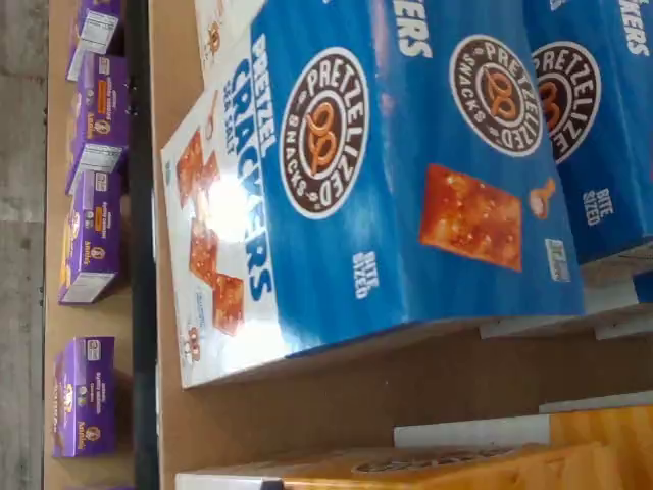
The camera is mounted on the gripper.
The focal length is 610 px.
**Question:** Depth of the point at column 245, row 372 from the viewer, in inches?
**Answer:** 10.7 inches or so.

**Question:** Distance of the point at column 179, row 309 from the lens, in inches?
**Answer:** The depth is 13.4 inches.

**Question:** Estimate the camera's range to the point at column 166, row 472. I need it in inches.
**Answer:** Estimated at 12.8 inches.

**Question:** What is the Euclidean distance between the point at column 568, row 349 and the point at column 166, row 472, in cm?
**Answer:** About 32.9 centimetres.

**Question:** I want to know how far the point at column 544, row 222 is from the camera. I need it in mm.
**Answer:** About 193 millimetres.

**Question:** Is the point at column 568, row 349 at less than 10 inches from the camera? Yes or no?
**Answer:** No

